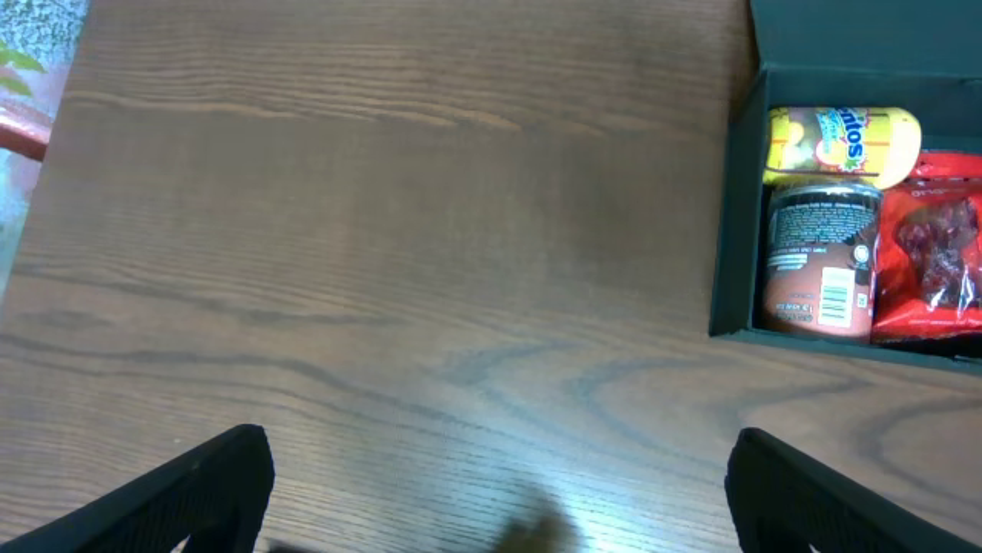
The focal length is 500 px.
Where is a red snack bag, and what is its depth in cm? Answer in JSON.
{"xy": [929, 252], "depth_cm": 32.9}
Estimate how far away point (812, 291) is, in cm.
31.5
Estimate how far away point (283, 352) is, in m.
0.445
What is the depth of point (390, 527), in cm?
40.3
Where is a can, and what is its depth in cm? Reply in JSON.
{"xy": [823, 215], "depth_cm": 32.1}
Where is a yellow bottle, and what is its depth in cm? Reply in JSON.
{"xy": [837, 145], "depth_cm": 33.6}
